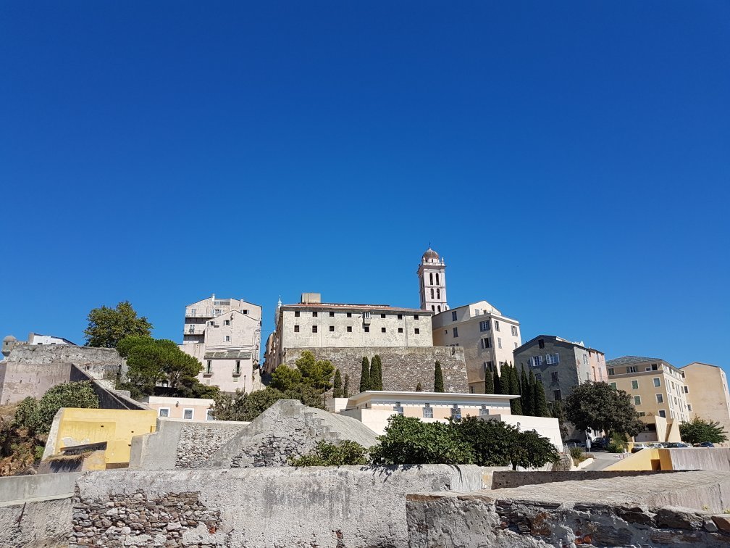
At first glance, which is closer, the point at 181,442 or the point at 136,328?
the point at 181,442

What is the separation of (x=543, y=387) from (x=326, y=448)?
2041 inches

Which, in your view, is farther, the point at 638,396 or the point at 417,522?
the point at 638,396

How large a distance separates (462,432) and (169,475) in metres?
11.2

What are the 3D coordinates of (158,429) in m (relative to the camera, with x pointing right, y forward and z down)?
(-6.54, 17.77, 4.93)

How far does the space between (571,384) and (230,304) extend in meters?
42.3

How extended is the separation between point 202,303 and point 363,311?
21834 millimetres

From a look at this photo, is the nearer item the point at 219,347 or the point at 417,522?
the point at 417,522

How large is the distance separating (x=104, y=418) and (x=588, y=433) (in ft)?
141

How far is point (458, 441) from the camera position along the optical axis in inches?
423

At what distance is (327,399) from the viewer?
153 ft

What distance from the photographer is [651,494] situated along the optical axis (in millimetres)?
5527

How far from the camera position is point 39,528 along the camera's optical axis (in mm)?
10953

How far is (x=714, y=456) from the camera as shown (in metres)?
14.9

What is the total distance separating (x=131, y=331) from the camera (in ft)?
180

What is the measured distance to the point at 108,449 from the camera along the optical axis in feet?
69.5

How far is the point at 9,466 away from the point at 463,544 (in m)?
27.5

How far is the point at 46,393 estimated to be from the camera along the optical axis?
34.0 m

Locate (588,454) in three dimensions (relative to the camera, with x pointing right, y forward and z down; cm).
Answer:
(1655, 4150, 1333)

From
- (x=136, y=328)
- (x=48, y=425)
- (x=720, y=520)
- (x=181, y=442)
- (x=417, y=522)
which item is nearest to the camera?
(x=720, y=520)

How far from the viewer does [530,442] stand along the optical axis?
21.4 meters

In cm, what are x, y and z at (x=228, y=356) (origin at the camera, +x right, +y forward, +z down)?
(-1254, 5144, 762)

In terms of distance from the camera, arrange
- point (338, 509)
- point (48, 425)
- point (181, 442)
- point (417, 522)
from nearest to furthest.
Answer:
point (417, 522), point (338, 509), point (181, 442), point (48, 425)
